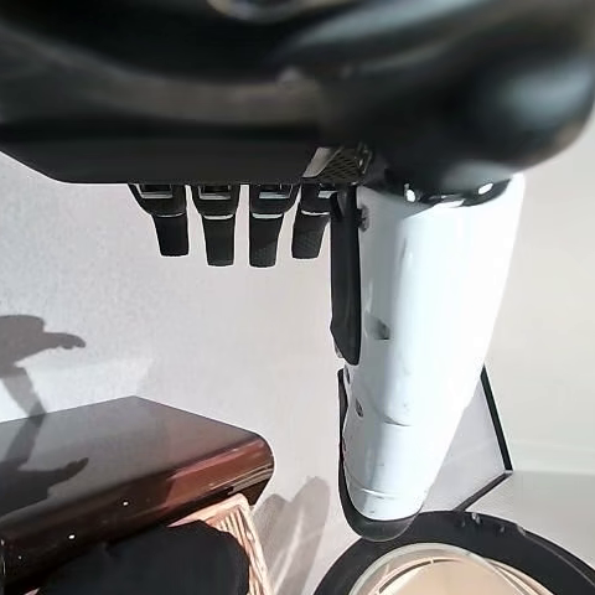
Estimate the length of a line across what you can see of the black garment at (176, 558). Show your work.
Actual span ≈ 15.9 cm
Endpoints: (78, 558), (247, 558)
Span in the image = 247 - 78 = 169 px
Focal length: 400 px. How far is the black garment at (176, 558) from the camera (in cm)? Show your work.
Depth = focal length · actual span / span in the image = 400 · 15.9 / 169 = 37.6 cm
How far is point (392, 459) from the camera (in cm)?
9.9
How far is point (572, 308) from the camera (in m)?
1.53
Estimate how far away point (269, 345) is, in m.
1.03
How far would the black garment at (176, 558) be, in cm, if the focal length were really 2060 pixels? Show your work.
Depth = focal length · actual span / span in the image = 2060 · 15.9 / 169 = 193.8 cm
